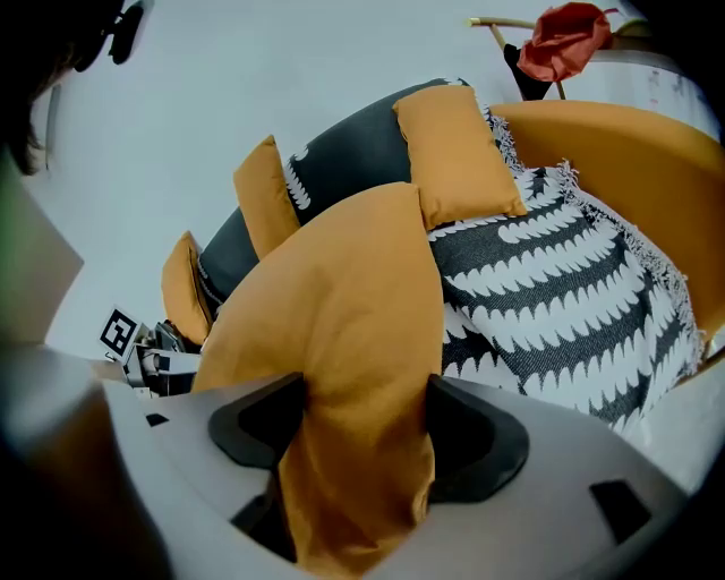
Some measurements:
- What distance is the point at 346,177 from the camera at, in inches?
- 15.9in from the camera.
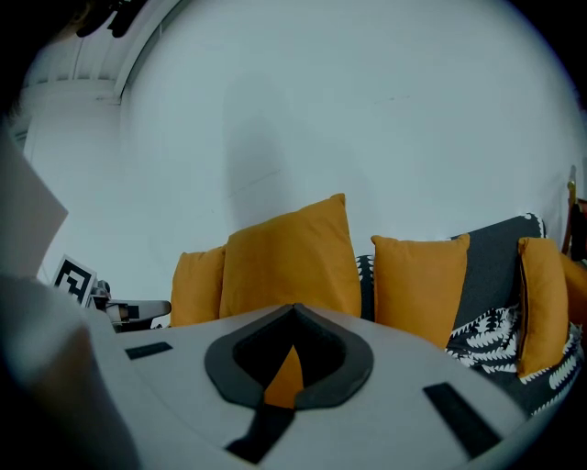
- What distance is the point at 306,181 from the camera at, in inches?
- 13.4in from the camera.
